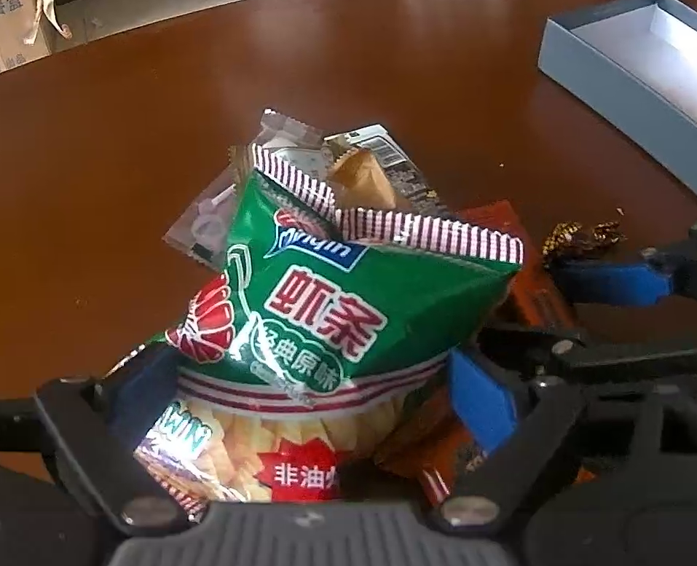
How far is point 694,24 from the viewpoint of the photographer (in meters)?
0.35

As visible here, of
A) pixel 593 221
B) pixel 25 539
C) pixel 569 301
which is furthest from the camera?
pixel 593 221

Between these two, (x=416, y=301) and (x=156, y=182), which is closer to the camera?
(x=416, y=301)

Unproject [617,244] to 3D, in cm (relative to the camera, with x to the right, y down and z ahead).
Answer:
(14.4, -1.7, 26.0)

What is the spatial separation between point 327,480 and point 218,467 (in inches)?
1.23

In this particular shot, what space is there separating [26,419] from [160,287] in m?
0.16

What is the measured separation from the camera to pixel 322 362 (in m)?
0.14

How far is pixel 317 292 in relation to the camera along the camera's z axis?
0.15 m

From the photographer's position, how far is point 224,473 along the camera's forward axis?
145mm

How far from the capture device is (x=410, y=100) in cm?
32.1

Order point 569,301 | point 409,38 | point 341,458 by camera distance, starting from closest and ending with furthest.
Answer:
point 341,458 < point 569,301 < point 409,38

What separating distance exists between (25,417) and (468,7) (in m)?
0.44

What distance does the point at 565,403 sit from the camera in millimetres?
92

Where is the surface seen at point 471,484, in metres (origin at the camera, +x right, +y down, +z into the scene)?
(0.017, 0.028, 0.070)

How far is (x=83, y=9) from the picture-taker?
130.4 centimetres

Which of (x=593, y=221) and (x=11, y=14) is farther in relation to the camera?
(x=11, y=14)

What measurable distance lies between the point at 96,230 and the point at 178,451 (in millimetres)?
154

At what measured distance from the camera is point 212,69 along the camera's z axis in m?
0.34

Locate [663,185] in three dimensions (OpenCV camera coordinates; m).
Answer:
(0.196, -0.054, 0.286)

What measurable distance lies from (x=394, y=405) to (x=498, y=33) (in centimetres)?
34.1

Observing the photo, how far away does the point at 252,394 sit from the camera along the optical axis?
0.464 feet

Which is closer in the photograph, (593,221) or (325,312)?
(325,312)

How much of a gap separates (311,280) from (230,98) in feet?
0.71
